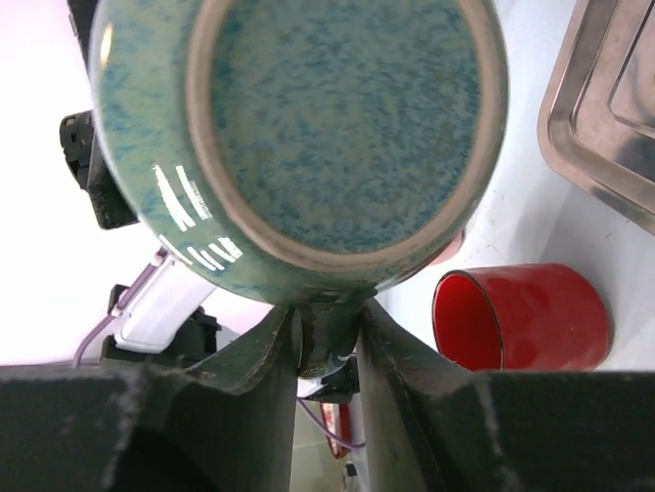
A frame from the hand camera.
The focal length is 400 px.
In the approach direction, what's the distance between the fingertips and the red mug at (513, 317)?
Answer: 34 millimeters
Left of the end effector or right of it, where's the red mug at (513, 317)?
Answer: right
